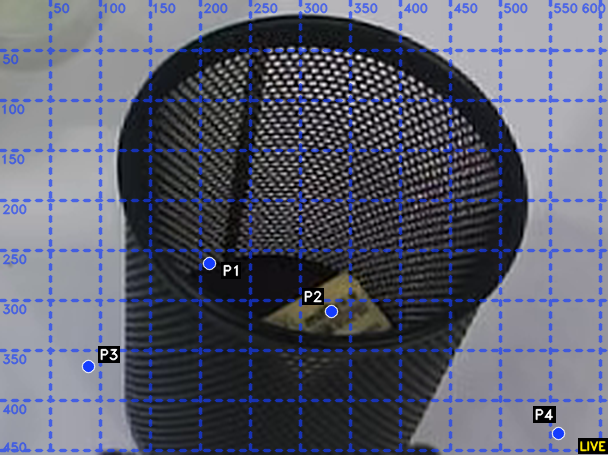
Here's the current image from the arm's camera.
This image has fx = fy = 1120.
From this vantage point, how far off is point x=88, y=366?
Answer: 306 mm.
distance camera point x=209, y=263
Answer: 316 mm.
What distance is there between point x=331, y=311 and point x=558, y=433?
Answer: 72 mm.
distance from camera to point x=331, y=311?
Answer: 306 mm.
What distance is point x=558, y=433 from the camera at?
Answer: 314 mm.
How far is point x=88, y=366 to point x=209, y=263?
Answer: 44 mm.
